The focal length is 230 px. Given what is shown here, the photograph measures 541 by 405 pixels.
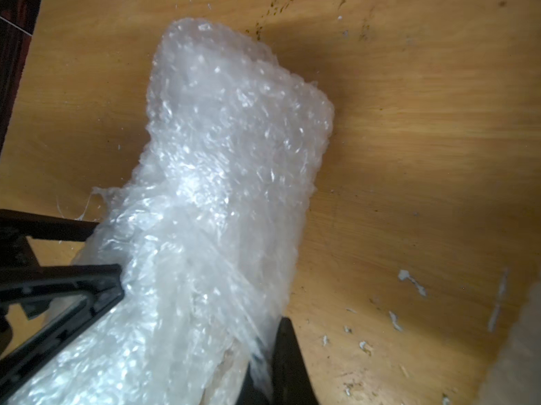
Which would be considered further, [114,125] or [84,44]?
[84,44]

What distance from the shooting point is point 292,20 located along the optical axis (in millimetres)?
188

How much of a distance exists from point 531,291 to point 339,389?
10.9cm

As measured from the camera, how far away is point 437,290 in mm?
126

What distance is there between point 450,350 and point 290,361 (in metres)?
0.103

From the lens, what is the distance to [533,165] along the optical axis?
117 mm

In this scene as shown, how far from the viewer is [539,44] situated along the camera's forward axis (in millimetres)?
122

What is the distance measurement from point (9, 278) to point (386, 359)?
0.181 m

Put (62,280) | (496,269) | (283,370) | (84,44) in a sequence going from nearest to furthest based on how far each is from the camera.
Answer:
(283,370), (62,280), (496,269), (84,44)

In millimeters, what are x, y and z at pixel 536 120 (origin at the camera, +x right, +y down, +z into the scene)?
(135, -39, 119)

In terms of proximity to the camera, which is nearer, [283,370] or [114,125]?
[283,370]

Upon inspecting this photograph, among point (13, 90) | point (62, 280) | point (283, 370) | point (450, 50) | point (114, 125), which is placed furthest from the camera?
point (13, 90)

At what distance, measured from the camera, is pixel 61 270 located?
98mm

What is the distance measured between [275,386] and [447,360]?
109 mm

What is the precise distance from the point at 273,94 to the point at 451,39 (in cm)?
12.5

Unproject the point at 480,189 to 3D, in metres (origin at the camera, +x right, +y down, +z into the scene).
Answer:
(0.112, -0.006, 0.124)

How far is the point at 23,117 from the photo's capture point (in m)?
0.400

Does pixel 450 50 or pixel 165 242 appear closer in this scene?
pixel 165 242

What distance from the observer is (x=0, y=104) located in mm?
465

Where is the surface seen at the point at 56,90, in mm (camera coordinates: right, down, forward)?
(-337, -165, 358)

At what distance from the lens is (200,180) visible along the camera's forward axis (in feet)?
0.324

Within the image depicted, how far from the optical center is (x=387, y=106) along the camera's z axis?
0.489ft

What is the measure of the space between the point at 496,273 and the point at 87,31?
1.711ft
